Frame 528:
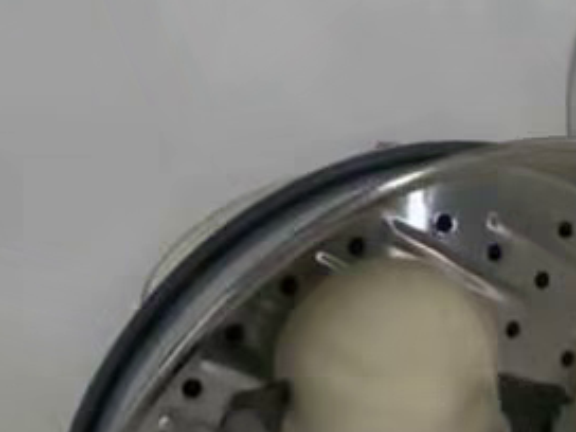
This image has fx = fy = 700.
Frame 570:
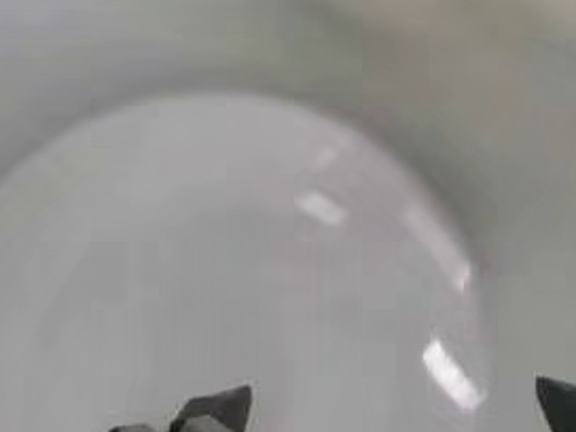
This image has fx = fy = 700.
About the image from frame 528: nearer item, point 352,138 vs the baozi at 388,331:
The baozi at 388,331
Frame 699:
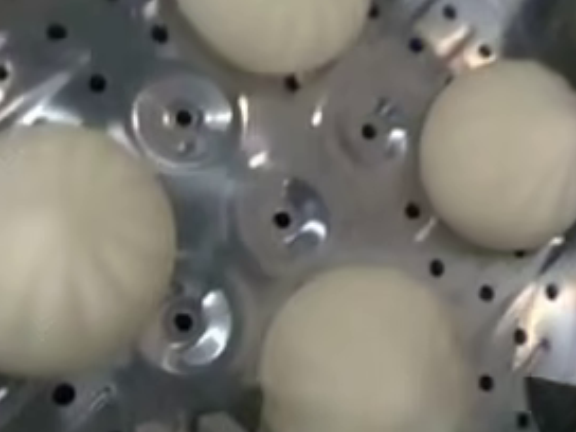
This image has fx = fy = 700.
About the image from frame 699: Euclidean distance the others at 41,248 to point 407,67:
164 millimetres
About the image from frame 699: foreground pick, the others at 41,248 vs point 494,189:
The others at 41,248
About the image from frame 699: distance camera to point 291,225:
259 millimetres
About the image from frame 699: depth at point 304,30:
243 millimetres
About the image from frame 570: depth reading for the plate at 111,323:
383 millimetres
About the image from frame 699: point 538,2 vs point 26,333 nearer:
Point 26,333
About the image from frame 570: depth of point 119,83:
391 millimetres
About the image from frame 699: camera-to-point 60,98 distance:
251 millimetres
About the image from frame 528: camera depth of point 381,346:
231 millimetres
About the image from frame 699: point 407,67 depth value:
287 millimetres
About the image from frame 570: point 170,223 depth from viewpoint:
391 millimetres
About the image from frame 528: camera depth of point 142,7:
378 millimetres
